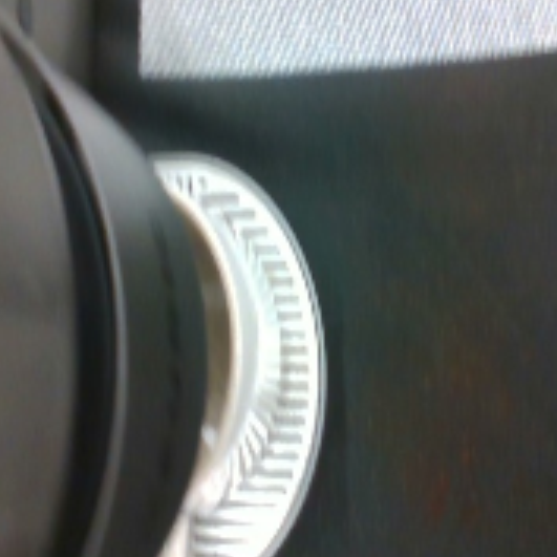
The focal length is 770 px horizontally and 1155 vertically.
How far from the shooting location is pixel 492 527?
1.285 ft

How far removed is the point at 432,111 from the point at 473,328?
8.0 centimetres

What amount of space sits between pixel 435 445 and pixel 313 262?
90 mm

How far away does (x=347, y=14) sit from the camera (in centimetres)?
42.0

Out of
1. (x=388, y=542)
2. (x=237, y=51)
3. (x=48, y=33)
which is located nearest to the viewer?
(x=48, y=33)

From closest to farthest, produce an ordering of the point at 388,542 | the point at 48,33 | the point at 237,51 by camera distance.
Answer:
the point at 48,33 < the point at 388,542 < the point at 237,51

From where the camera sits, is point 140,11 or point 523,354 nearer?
point 523,354

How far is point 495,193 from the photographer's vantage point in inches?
15.82

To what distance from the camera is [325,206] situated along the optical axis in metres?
0.414

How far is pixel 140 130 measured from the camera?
0.429m

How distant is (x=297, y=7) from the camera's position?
1.391ft

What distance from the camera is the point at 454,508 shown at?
1.296ft

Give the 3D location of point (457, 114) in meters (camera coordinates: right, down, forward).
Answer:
(0.095, -0.058, 0.407)

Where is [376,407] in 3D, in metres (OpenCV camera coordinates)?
(0.051, 0.045, 0.404)

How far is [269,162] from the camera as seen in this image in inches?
16.52

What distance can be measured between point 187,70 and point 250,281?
0.102m

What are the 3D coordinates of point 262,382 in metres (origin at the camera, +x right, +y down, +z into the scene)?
(-0.008, 0.033, 0.373)

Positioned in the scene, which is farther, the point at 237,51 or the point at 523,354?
the point at 237,51

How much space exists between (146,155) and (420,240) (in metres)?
0.152

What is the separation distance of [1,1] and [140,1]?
117 mm

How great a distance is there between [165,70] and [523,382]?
22.2 centimetres

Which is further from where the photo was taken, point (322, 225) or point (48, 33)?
point (322, 225)

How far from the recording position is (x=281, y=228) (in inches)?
15.48
